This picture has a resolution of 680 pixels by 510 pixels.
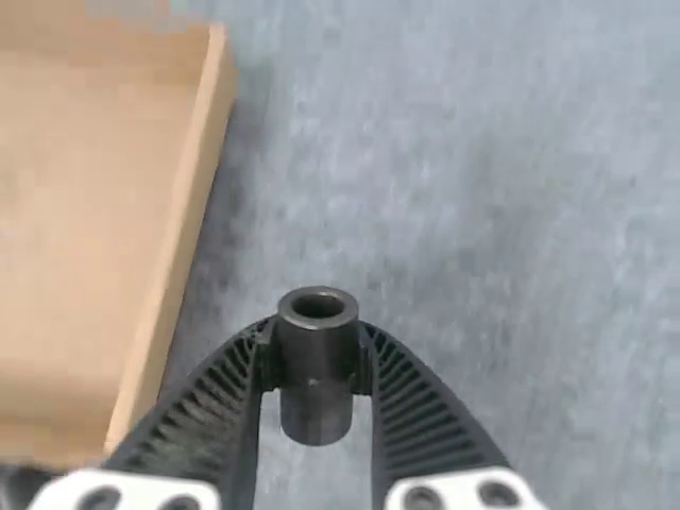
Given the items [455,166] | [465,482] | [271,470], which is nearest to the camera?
[465,482]

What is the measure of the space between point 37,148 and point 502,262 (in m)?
0.221

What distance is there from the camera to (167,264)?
162mm

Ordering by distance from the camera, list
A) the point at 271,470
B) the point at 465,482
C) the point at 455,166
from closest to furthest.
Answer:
the point at 465,482, the point at 271,470, the point at 455,166

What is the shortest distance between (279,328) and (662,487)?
0.201m

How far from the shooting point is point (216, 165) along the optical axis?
20.3 centimetres

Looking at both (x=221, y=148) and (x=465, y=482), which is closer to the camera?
(x=465, y=482)

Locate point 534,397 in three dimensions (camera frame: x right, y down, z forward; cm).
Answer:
(8.2, 6.3, 21.4)

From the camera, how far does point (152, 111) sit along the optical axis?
0.230m

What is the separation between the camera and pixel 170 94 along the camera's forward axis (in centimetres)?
23.4

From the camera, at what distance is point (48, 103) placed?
8.79 inches

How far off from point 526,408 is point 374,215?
0.111 meters

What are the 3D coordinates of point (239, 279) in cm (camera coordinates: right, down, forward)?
(-4.9, 1.1, 21.0)

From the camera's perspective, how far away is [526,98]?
262mm

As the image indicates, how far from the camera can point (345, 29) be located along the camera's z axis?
0.263 meters

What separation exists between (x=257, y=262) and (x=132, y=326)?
0.057m

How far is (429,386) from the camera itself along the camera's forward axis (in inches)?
3.92

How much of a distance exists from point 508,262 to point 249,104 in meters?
0.149

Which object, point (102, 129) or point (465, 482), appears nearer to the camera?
point (465, 482)

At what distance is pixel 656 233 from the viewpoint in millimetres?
248

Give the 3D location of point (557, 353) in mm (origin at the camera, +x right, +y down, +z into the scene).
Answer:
(96, 45, 222)

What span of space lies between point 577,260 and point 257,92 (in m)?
0.179

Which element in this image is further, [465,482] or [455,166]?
[455,166]
